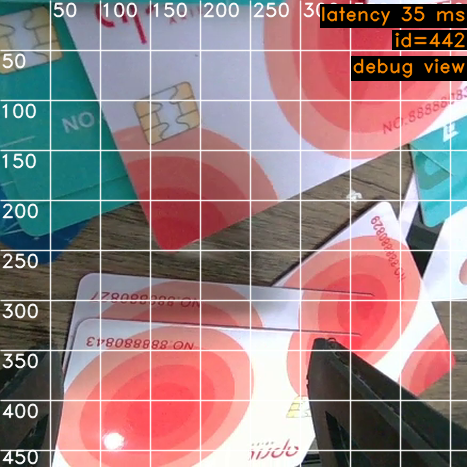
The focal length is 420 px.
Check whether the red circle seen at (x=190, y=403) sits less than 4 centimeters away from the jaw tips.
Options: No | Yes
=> Yes
